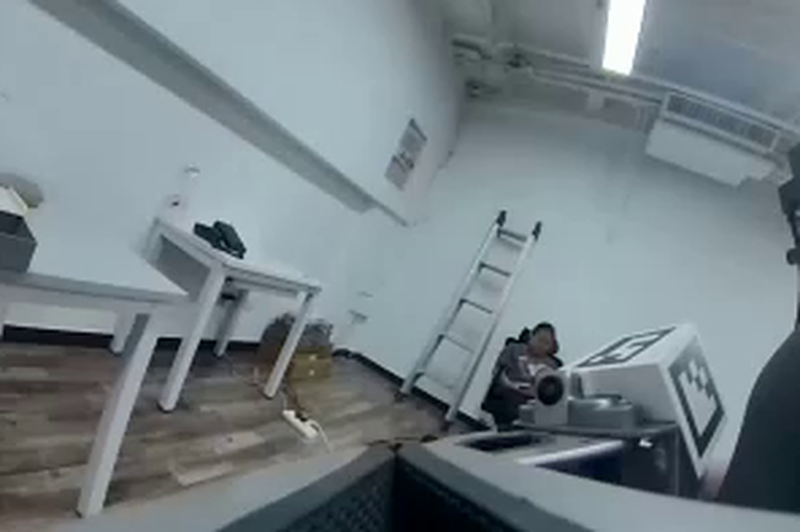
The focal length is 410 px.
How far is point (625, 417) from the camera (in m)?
0.18
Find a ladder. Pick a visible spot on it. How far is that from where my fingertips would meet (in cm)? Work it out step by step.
Where the fingertips would meet: at (431, 442), depth: about 11.0 cm
Ladder: at (504, 252), depth: about 357.0 cm
Forward = object depth - fingertip depth = 357.0 - 11.0 = 346.0 cm
Right of the fingertips: about 89.0 cm
Down from the fingertips: about -7.9 cm
Straight-line distance = sqrt(forward^2 + right^2 + down^2) = sqrt(346.0^2 + 89.0^2 + (-7.9)^2) = 357.4 cm
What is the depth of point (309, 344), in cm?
300.2
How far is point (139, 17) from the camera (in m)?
1.24
